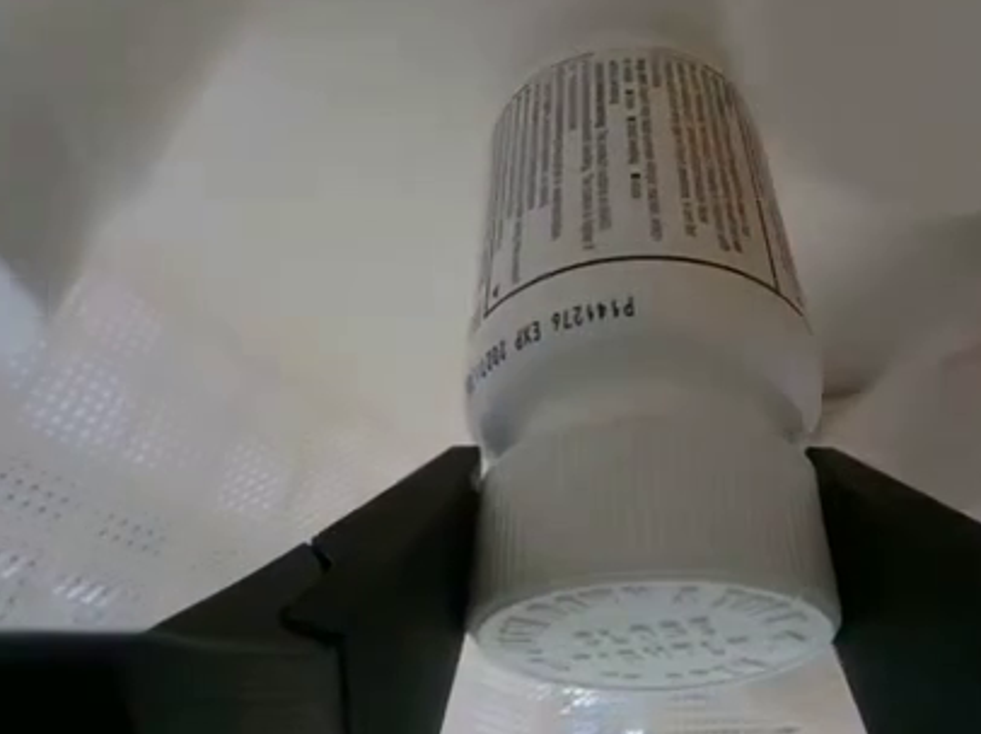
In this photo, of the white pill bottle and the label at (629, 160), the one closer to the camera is the white pill bottle.
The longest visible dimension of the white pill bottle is 0.09 meters.
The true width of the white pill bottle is 0.04 meters.
